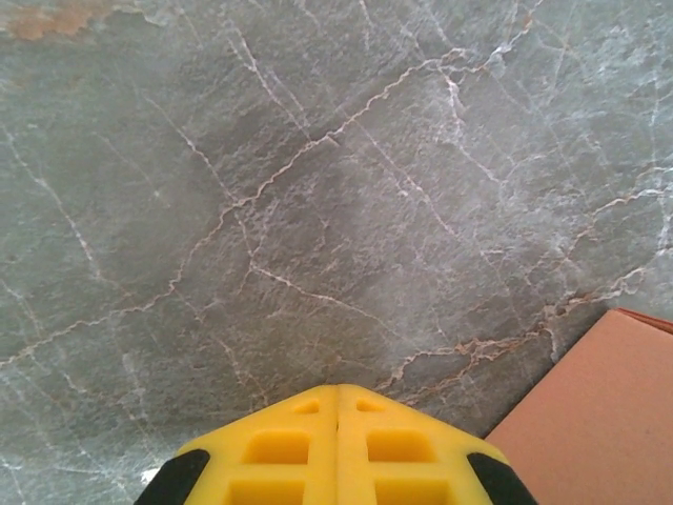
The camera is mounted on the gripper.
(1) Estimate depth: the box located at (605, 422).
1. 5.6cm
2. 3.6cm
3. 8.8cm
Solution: 3
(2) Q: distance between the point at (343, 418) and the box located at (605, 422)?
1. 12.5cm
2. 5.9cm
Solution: 2
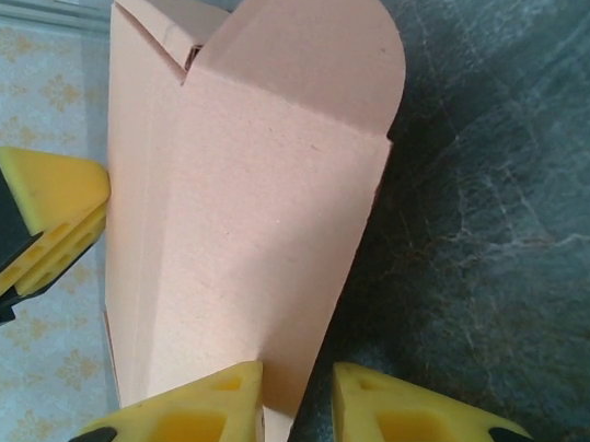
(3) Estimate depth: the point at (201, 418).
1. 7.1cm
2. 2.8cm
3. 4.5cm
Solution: 1
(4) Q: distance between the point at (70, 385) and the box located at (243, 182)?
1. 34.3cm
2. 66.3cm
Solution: 2
